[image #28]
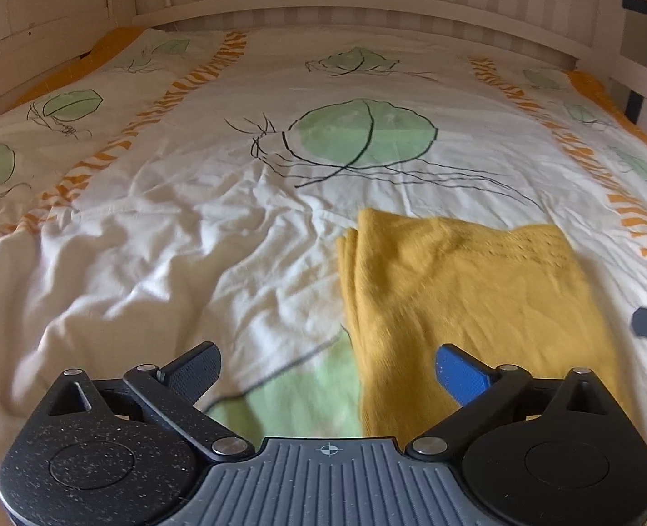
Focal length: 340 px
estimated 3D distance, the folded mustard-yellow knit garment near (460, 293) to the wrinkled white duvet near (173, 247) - 0.243 meters
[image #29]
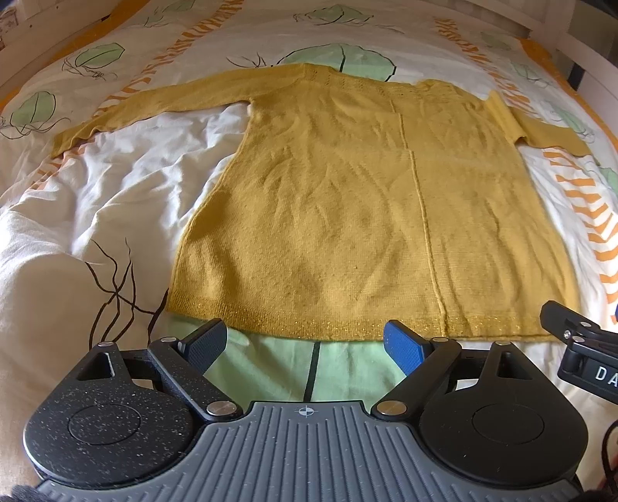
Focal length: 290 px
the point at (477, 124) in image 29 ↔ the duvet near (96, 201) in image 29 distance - 0.528 meters
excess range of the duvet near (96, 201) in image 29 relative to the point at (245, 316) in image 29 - 0.048 meters
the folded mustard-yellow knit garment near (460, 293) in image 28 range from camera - 0.223 meters
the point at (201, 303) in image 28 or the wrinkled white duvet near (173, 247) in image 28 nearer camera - the point at (201, 303) in image 28
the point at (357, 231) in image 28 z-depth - 0.290 meters
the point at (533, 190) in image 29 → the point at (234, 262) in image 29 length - 0.371 meters
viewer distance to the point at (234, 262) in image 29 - 0.225 meters
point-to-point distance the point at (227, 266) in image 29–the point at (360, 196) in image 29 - 0.141 meters
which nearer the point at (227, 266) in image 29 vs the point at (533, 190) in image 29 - the point at (227, 266) in image 29
